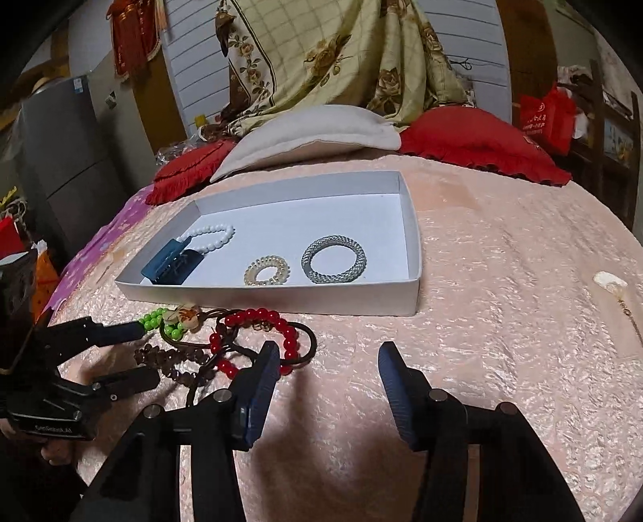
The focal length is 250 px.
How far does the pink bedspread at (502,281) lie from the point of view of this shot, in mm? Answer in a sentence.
The depth is 166 millimeters.
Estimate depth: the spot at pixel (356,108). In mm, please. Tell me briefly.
Somewhere near 481 millimeters.
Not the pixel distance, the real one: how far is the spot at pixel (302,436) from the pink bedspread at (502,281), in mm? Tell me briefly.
About 188 millimeters apart.
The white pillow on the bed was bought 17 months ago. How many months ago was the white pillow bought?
The white pillow was bought 17 months ago.
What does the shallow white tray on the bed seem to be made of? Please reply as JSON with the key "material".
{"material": "cardboard"}
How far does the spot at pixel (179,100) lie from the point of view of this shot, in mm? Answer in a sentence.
The depth is 950 millimeters.
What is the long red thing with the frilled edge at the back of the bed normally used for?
It is a pillow, normally used to rest the head on.
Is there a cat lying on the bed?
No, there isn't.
